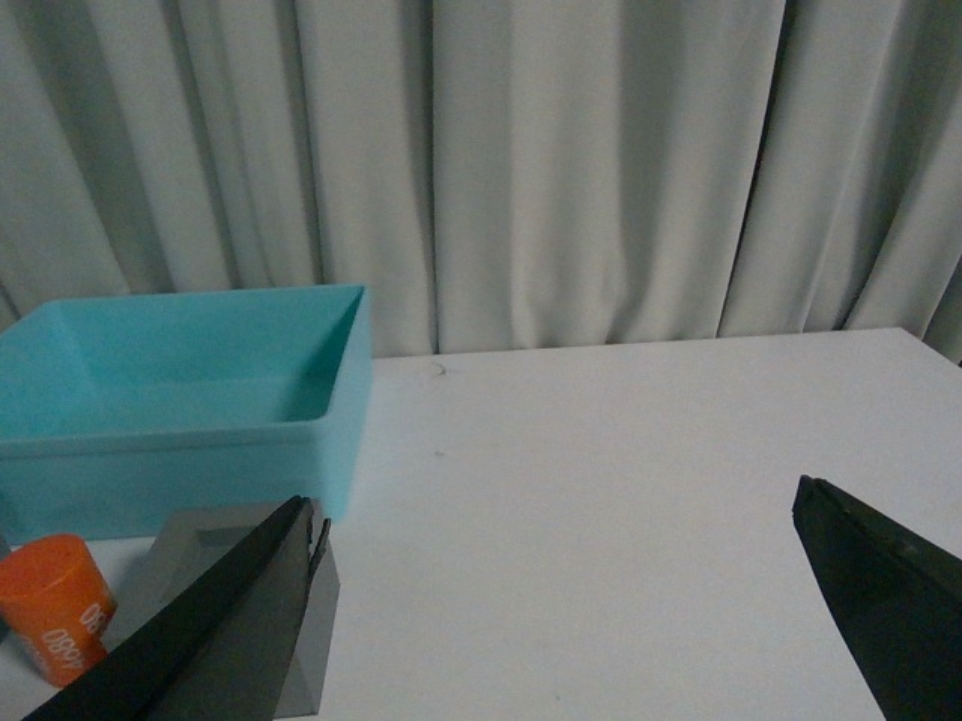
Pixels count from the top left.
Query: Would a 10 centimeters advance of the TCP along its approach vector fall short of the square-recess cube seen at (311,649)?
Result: yep
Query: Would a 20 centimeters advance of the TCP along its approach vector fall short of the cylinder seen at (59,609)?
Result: nope
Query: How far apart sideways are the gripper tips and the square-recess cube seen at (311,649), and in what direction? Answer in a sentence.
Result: Relative to the jaws, the side-to-side position of the square-recess cube seen at (311,649) is 10.4 centimeters to the left.
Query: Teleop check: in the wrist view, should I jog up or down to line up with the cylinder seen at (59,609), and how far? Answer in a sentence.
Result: In the gripper's own frame, the cylinder seen at (59,609)'s up/down displacement from the approach line is 20.6 centimeters down.
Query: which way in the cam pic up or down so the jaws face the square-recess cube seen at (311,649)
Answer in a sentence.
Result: Seen from the hand camera, aiming at the square-recess cube seen at (311,649) calls for a shift down.
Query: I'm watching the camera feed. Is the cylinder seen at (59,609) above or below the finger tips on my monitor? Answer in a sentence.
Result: In the image, the cylinder seen at (59,609) is below the finger tips.
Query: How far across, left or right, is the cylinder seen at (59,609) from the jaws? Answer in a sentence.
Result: Lining my fingers up with the cylinder seen at (59,609) takes a sideways move of 23.8 centimeters to the left.
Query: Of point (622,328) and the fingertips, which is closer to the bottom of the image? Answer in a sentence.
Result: The fingertips are nearer the bottom of the image than point (622,328).
